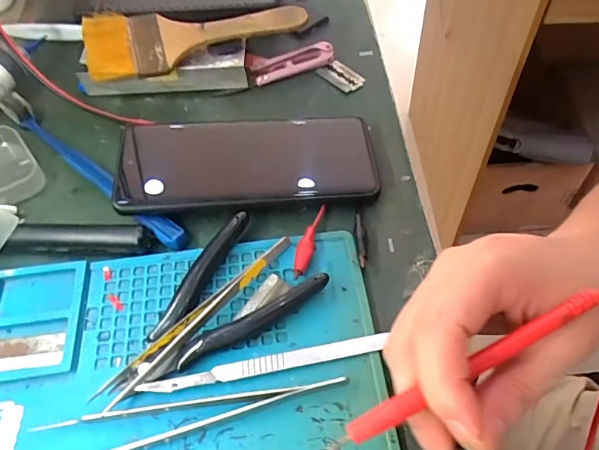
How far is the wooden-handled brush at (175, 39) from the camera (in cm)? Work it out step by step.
Opposite edges: (82, 32), (307, 22)
Real size parallel to the image plane ≈ 17.0 cm
Apparent size = √((307 - 82)² + (32 - 22)²) = 225 px
Focal length ≈ 460 px
Distance from the camera = focal length · real size / apparent size = 460 · 17.0 / 225 = 34.8 cm
